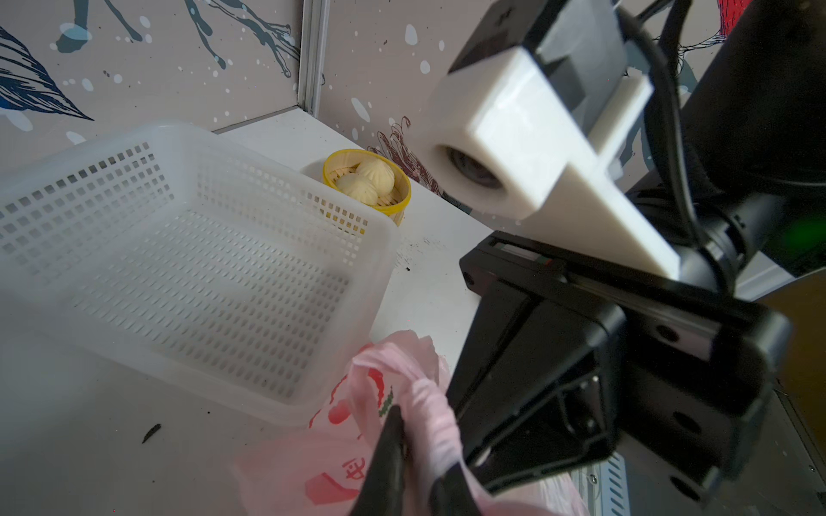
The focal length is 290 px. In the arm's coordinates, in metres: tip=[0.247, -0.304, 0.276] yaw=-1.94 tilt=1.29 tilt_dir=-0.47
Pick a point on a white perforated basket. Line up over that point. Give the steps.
White perforated basket: at (185, 259)
Spot straight below the gripper: (411, 416)
Error right in the picture ~ -0.222 m
Error up in the picture ~ 0.230 m
Picture right, in the arm's axes = (cos(yaw), sin(yaw)) = (cos(-1.94), sin(-1.94)) = (-0.361, -0.933)
Picture up, in the arm's axes = (-sin(yaw), cos(yaw)) = (0.933, -0.361)
Move = error right * picture right + error up * picture up = -0.222 * (-0.361, -0.933) + 0.230 * (0.933, -0.361) = (0.295, 0.124) m
Goal = tip + move = (0.247, -0.304) + (0.295, 0.124) = (0.542, -0.180) m
Distance to move = sqrt(0.295**2 + 0.124**2) = 0.320 m
Lined up to begin with (within 0.02 m)? 0.320 >= 0.02, so no
